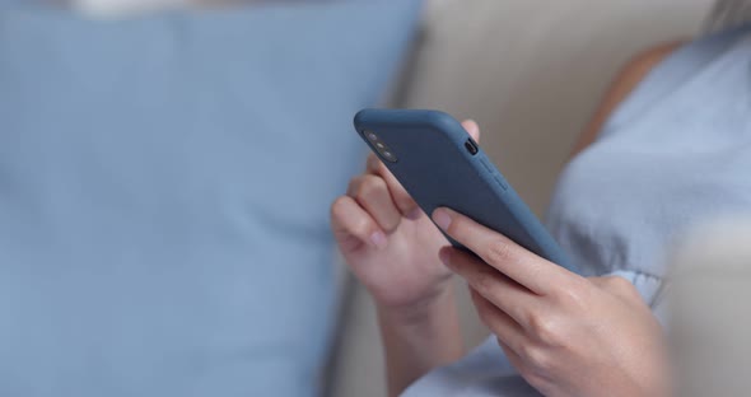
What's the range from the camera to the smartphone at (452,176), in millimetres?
749

